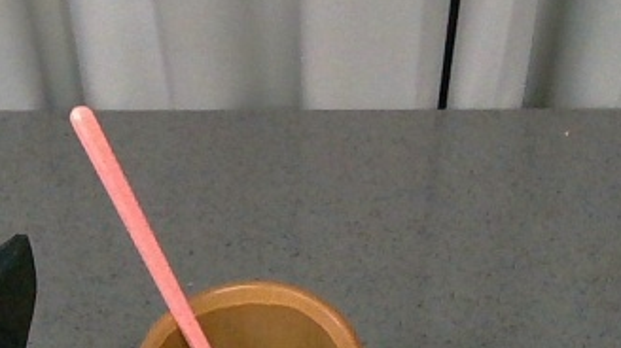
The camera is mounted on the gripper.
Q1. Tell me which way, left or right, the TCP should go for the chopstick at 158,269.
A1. From the hand's current position, the chopstick at 158,269 is to the left.

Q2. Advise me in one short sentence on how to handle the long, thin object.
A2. Grip it gently near its raised upper end and lift it out along its length.

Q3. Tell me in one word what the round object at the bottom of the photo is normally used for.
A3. Holding

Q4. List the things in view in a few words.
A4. Pink stick, orange-brown container, grey countertop, pale curtain, black cord

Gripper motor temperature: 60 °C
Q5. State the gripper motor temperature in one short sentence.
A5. The gripper motor temperature is 60 °C.

